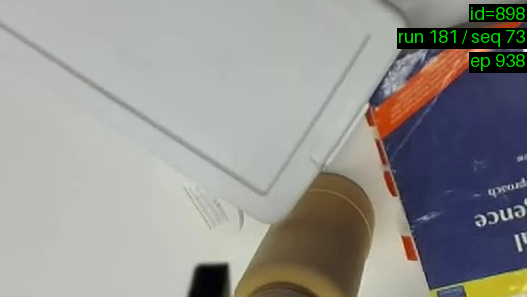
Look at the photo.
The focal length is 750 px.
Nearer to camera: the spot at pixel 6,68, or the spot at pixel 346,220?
The spot at pixel 346,220.
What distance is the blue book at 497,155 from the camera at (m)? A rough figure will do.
0.63 m.
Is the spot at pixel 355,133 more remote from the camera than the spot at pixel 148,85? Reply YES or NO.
YES.
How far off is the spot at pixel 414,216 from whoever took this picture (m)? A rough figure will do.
0.66 m.
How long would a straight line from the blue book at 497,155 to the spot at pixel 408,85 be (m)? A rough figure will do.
0.10 m.
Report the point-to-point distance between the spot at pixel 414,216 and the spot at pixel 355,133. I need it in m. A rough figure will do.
0.09 m.
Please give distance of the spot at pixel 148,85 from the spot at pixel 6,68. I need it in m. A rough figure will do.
0.23 m.
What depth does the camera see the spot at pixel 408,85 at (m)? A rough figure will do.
0.63 m.
